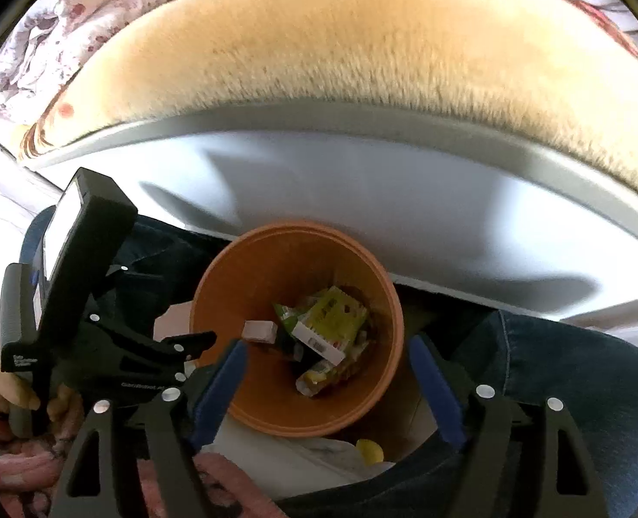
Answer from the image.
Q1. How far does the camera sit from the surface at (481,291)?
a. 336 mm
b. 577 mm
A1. a

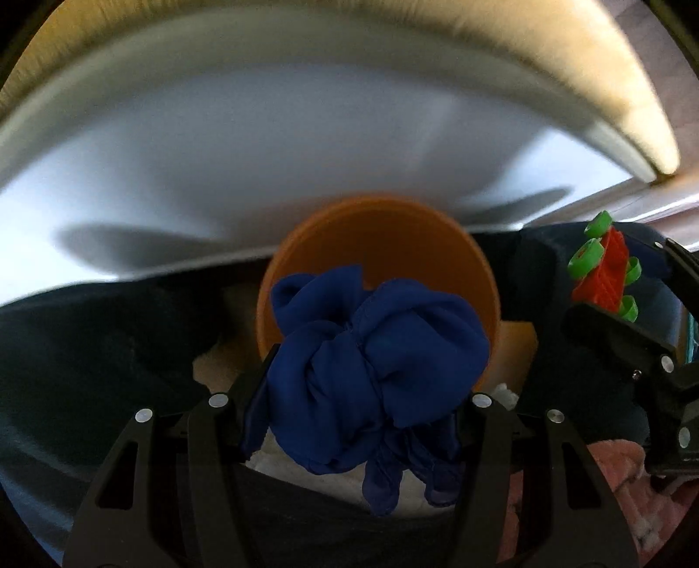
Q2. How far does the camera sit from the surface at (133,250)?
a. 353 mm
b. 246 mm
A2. b

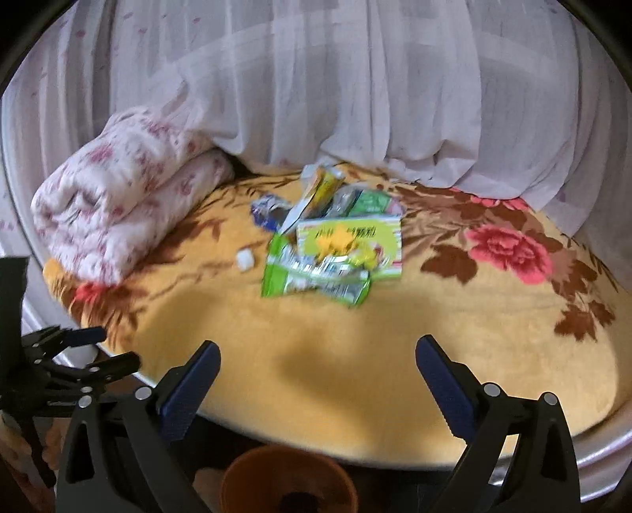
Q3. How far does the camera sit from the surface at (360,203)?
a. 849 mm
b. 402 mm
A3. b

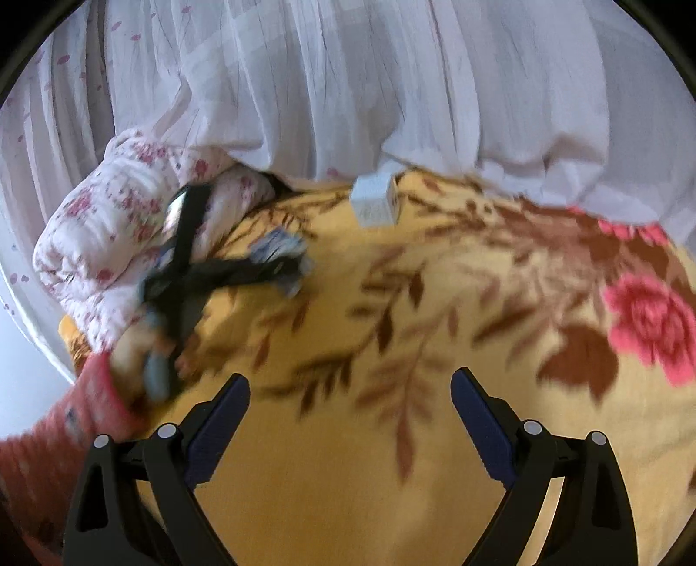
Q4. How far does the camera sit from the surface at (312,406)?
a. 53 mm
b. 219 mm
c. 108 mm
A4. b

